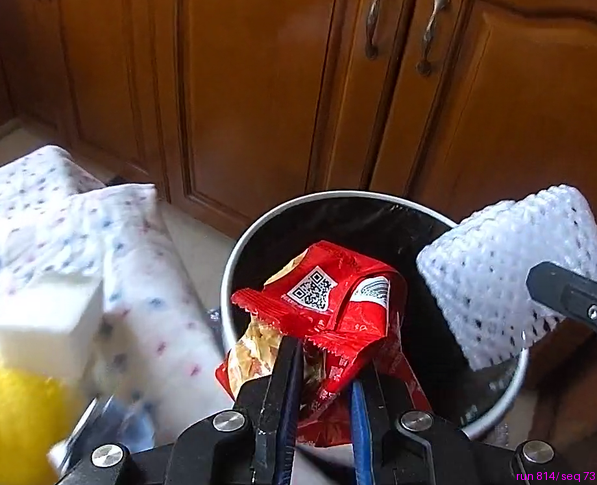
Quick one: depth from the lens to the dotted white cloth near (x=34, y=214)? Seen from the camera, the dotted white cloth near (x=34, y=214) lies at a depth of 28.4 centimeters.
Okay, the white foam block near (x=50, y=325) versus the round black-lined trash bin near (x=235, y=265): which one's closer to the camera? In the depth comparison of the white foam block near (x=50, y=325) and the round black-lined trash bin near (x=235, y=265), the closer one is the white foam block.
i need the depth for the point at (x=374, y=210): The point at (x=374, y=210) lies at roughly 30.5 centimeters from the camera.
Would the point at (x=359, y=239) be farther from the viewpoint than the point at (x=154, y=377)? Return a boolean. True
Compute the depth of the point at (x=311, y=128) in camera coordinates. The estimated depth of the point at (x=311, y=128) from the camera is 57.8 centimeters.
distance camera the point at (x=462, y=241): The camera is separated from the point at (x=462, y=241) by 17.1 centimeters.
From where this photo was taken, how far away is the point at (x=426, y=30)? Along the camera's viewing axis, the point at (x=426, y=30) is 38.6 centimeters out.
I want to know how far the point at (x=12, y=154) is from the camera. The camera sees the point at (x=12, y=154) at a depth of 110.0 centimeters.
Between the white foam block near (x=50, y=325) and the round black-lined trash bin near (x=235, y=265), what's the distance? As the crow flies, the white foam block near (x=50, y=325) to the round black-lined trash bin near (x=235, y=265) is 11.2 centimeters.
